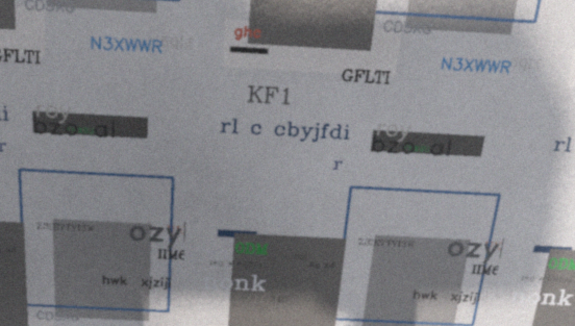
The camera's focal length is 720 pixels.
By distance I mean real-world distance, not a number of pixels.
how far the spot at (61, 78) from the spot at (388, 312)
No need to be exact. 7 cm
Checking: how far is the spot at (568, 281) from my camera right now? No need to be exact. That's 14 cm.
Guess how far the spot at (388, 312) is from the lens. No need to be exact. Approximately 14 cm.
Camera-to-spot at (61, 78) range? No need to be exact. Roughly 12 cm.
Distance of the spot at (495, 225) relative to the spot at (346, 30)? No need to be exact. Roughly 5 cm.
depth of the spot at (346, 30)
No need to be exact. That's 12 cm.
